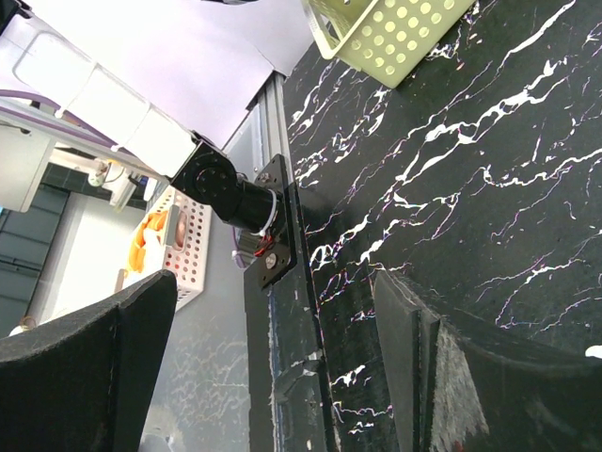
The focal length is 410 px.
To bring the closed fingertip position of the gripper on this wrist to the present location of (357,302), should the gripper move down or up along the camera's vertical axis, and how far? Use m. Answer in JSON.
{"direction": "down", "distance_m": 0.050}

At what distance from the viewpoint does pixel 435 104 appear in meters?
0.371

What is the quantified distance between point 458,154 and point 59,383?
1.051ft

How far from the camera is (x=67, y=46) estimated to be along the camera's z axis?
37.8cm

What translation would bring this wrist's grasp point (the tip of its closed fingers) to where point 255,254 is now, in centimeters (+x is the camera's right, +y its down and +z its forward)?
(-5.2, 2.0, 40.1)

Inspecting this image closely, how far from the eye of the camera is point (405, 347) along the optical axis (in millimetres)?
108

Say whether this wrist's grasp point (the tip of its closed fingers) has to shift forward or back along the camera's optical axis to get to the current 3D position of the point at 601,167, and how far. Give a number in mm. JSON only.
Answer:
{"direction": "forward", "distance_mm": 89}

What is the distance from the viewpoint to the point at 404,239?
0.345 metres

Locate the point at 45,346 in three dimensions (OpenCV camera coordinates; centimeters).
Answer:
(-4.8, 2.3, 7.6)

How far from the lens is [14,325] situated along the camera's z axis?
6.561ft

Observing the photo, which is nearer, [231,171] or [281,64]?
[231,171]

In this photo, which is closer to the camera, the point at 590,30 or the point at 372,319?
the point at 590,30

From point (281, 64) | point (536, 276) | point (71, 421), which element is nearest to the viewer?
point (71, 421)

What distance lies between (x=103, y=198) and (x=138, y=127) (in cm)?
248.4

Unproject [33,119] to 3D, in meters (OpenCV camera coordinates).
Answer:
(-0.472, -0.188, 0.709)

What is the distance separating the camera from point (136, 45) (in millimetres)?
662

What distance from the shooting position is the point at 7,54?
1.173 ft

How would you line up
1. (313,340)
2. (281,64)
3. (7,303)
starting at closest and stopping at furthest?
(313,340), (281,64), (7,303)

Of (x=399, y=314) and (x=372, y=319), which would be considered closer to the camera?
(x=399, y=314)

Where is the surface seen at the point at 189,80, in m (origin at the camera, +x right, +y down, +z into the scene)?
(-0.197, -0.257, 0.720)

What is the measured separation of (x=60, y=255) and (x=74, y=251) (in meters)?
0.077

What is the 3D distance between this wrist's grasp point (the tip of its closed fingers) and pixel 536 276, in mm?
182

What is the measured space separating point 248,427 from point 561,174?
0.381 meters

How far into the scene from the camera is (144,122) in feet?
1.390

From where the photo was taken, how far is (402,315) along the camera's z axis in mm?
111

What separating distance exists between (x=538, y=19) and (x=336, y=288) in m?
0.276

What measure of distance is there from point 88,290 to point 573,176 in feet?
8.164
